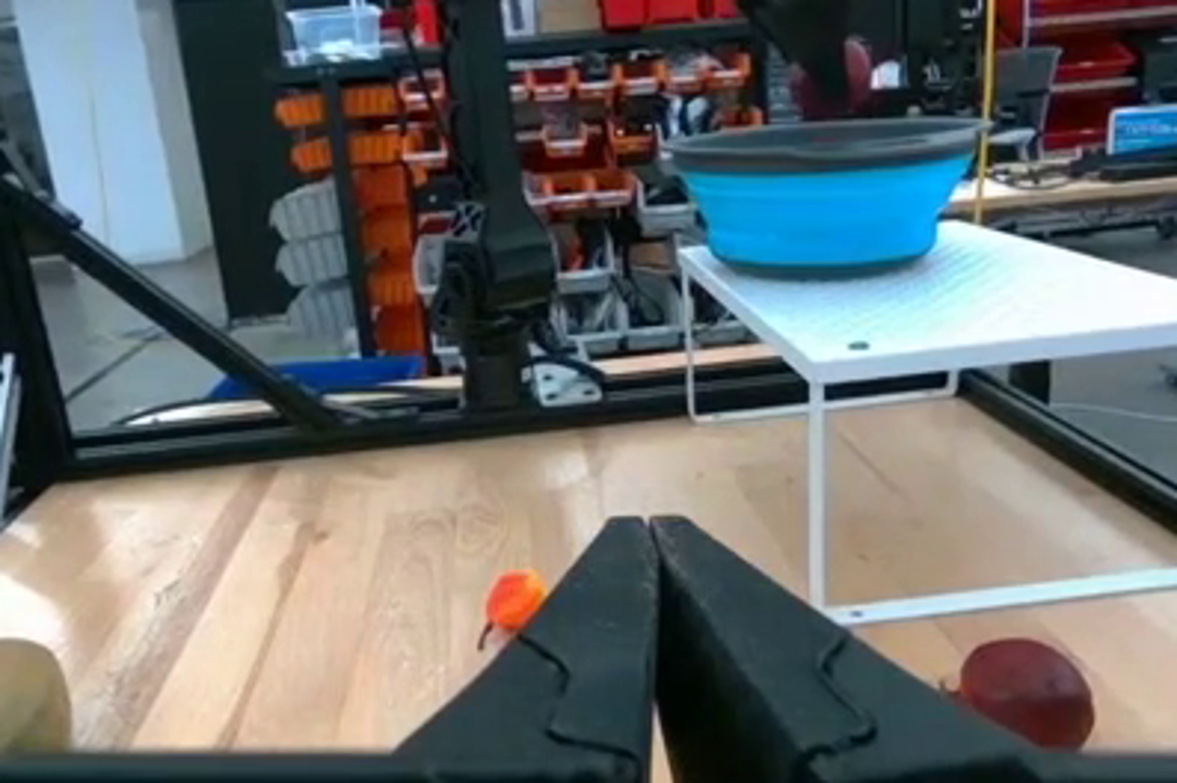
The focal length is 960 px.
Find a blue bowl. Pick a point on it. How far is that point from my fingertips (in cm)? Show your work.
Where the fingertips would meet: pixel (642, 555), depth ~ 10.9 cm
Blue bowl: pixel (819, 197), depth ~ 53.1 cm
Ahead = object depth - fingertip depth = 53.1 - 10.9 = 42.2 cm
Right of the fingertips ~ 13.9 cm
Down from the fingertips ~ -12.6 cm
Total distance = sqrt(ahead**2 + right**2 + down**2) = sqrt(42.2**2 + 13.9**2 + (-12.6)**2) = 46.2 cm
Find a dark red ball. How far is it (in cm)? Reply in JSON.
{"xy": [1024, 683], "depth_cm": 35.1}
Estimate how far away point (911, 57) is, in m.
3.90
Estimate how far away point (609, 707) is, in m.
0.06
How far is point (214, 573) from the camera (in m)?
0.58
